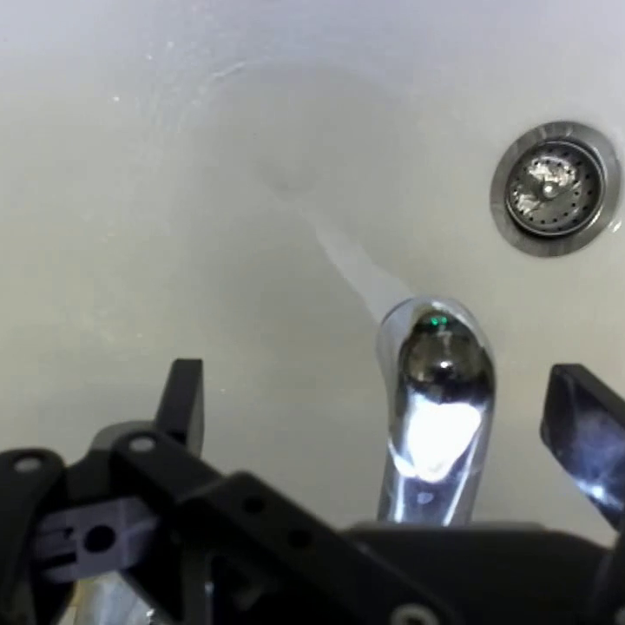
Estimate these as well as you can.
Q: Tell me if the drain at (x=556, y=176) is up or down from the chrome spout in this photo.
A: up
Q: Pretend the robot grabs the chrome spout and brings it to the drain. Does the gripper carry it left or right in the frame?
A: right
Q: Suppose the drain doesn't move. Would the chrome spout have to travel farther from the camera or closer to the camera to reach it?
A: farther
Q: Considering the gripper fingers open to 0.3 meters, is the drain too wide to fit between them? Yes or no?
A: no
